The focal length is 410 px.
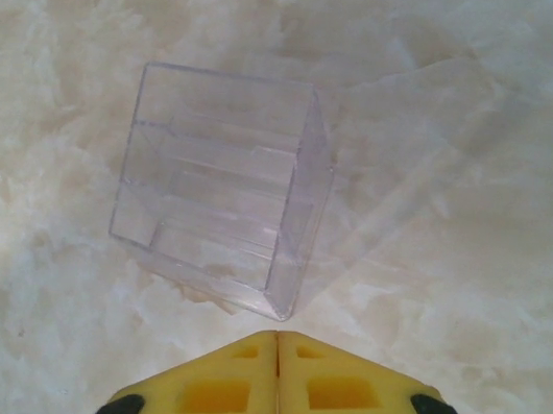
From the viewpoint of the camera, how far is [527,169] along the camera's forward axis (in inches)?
8.36

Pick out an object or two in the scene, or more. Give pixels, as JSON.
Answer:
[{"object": "clear box", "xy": [222, 203]}]

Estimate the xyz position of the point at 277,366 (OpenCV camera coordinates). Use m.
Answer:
(0.000, 0.029, 0.074)

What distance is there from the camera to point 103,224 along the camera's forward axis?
0.29 metres

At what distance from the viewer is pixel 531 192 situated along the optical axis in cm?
21.0

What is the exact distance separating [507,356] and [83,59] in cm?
35.8

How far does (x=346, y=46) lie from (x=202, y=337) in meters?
0.20

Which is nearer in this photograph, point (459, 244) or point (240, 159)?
point (459, 244)

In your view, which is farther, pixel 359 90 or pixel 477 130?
pixel 359 90

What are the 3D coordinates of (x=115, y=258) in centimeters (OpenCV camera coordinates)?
(-11.2, 3.5, 28.5)

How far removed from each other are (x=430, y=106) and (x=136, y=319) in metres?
0.23

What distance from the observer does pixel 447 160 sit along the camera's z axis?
22.6 centimetres

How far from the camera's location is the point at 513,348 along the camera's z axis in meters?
0.20

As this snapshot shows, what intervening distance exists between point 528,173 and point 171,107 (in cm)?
22.8

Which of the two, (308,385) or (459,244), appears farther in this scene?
(459,244)

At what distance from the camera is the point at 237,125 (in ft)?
0.90

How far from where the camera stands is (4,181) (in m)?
0.34

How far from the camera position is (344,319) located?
0.748 feet
